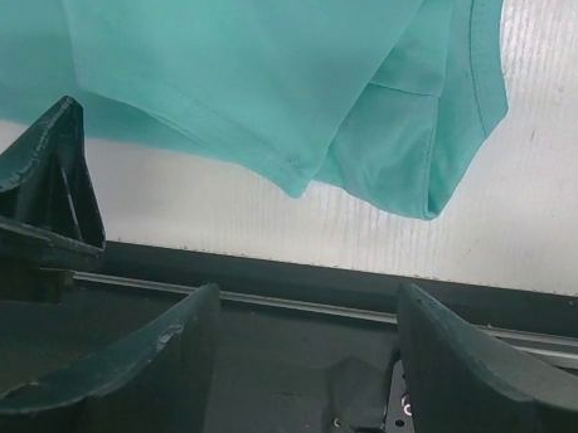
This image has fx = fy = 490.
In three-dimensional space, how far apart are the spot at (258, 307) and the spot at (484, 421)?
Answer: 25.5 cm.
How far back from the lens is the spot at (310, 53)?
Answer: 24.2 cm.
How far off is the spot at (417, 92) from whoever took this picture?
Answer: 23.9 cm.
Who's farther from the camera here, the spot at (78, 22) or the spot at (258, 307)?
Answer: The spot at (258, 307).
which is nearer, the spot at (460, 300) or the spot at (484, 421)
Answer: The spot at (484, 421).
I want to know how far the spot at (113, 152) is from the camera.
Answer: 29.9 cm.
